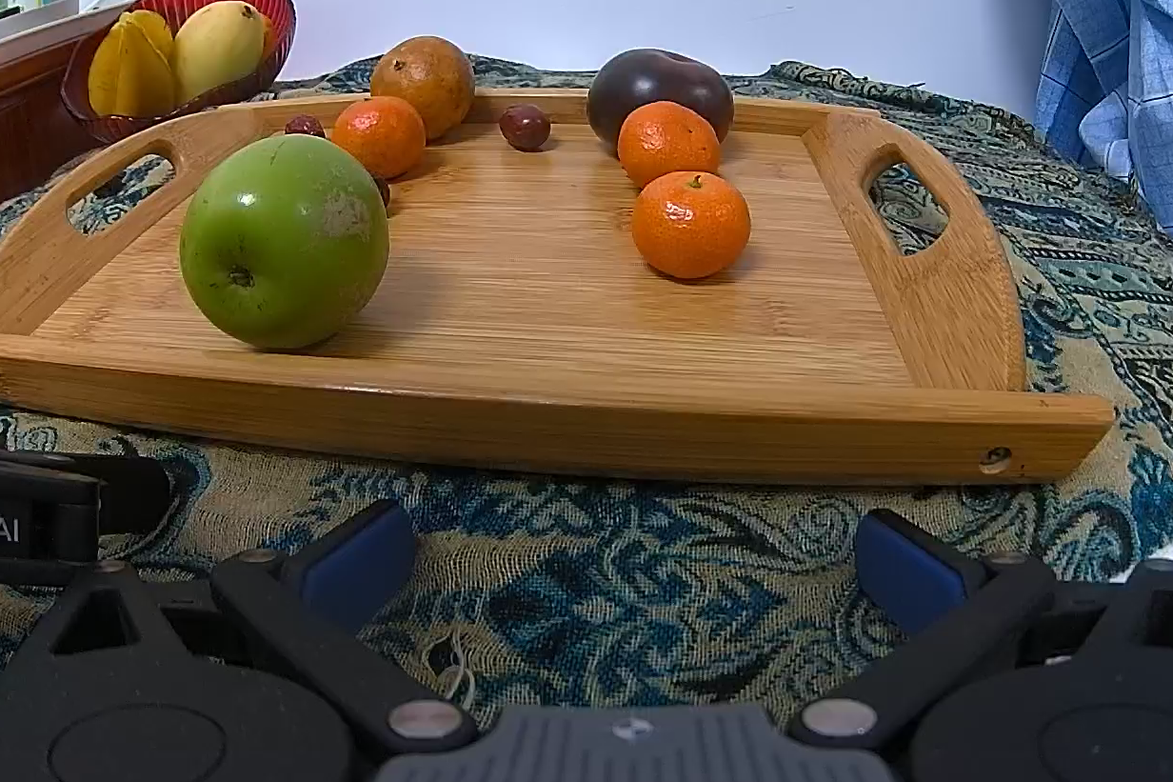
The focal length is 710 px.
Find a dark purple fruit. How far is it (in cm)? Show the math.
Location: (646, 74)
Edge pixels: (587, 100), (730, 91)
Apparent size = √((730 - 587)² + (100 - 91)²) = 143 px
True size ≈ 6.3 cm
Depth = focal length · true size / apparent size = 710 · 6.3 / 143 = 31.3 cm
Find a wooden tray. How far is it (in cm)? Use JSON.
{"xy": [519, 336], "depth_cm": 19.9}
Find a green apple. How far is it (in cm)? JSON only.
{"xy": [287, 229], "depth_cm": 15.7}
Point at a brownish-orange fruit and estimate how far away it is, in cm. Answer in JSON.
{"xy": [429, 74], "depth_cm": 31.1}
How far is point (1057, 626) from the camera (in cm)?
7.3
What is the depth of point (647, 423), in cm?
15.1
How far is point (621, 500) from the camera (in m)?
0.163
